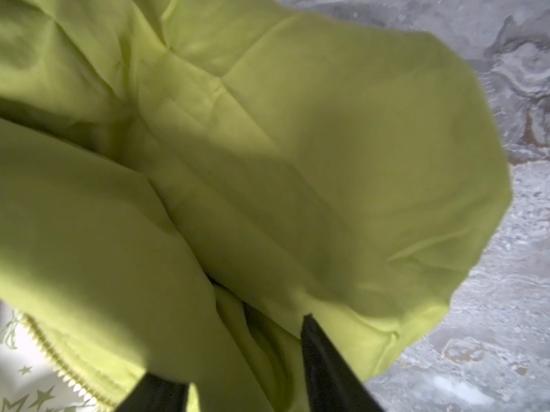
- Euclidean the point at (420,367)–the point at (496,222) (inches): 3.9
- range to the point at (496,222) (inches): 5.6
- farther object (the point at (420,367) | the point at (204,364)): point at (420,367)
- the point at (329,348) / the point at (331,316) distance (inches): 2.6
